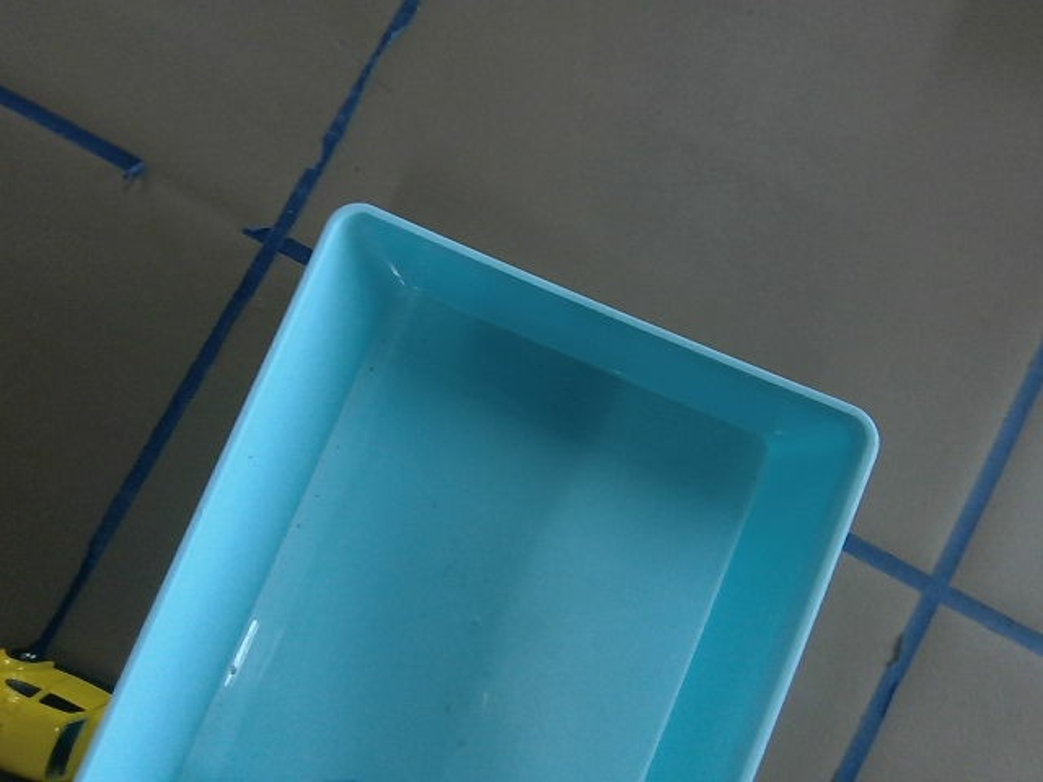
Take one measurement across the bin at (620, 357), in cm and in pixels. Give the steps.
Actual span ≈ 24.8 cm
Edge pixels: (207, 486), (775, 721)
Span in the image = √((775 - 207)² + (721 - 486)²) = 615 px
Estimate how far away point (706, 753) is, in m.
0.339
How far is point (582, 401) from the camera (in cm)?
41.4
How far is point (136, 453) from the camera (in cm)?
41.9
